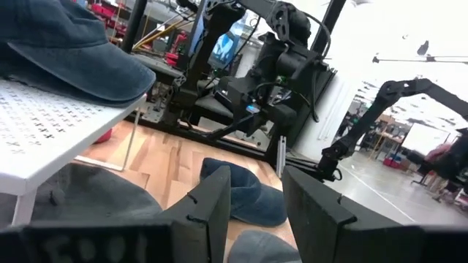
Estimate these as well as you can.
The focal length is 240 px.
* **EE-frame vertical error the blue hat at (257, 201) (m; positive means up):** -0.207
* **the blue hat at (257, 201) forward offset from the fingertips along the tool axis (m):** 0.263
